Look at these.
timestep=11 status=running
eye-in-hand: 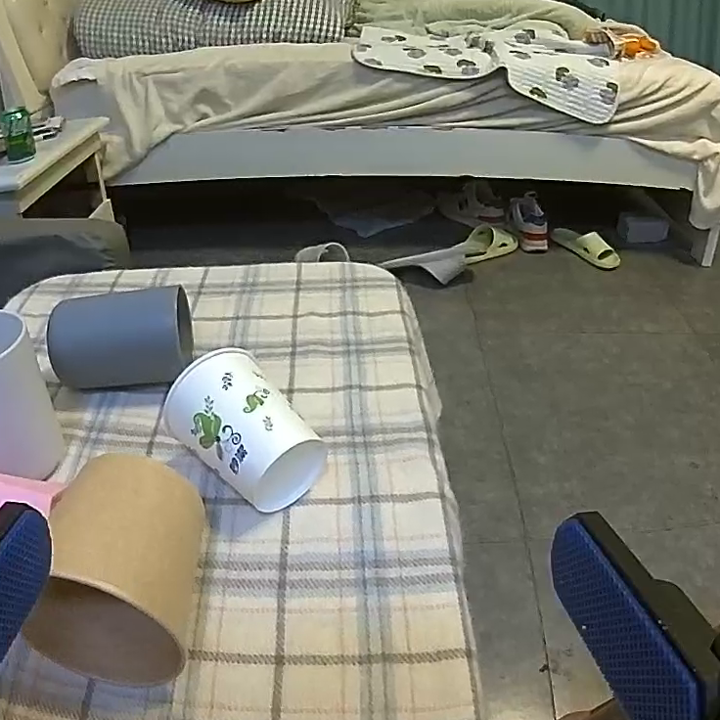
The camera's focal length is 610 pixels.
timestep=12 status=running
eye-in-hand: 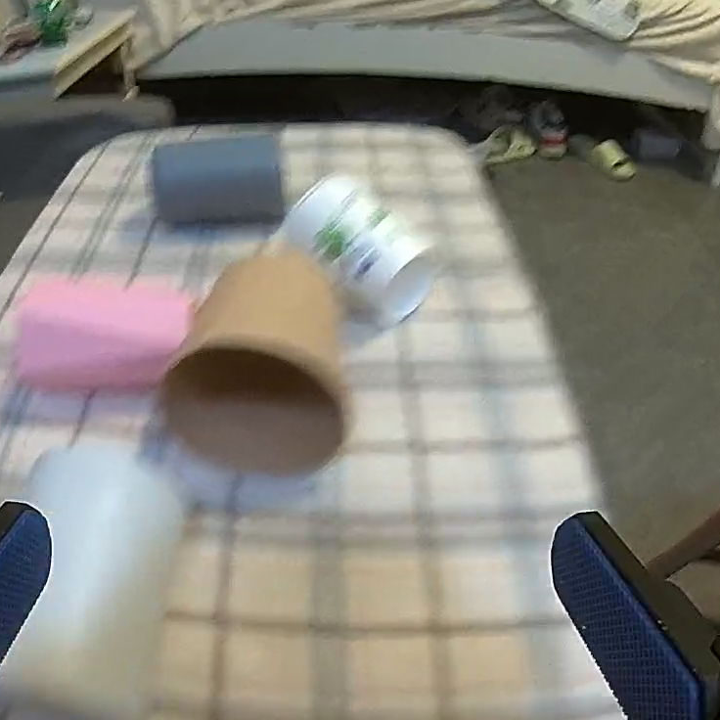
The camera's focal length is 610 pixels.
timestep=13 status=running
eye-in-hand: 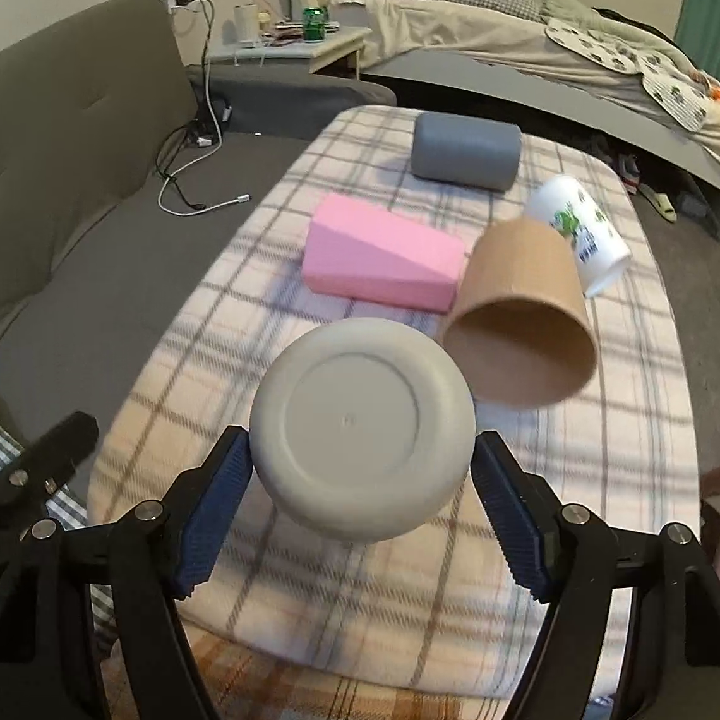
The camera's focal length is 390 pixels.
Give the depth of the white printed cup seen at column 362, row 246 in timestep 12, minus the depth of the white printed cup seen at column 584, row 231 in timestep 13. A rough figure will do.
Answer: 102 mm
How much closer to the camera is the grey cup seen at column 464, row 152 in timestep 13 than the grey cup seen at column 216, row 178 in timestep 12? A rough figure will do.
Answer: 105 mm
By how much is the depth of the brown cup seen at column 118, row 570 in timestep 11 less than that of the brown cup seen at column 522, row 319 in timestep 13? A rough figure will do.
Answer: 37 mm
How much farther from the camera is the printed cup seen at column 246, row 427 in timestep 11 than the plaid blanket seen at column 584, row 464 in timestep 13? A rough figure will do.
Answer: 125 mm
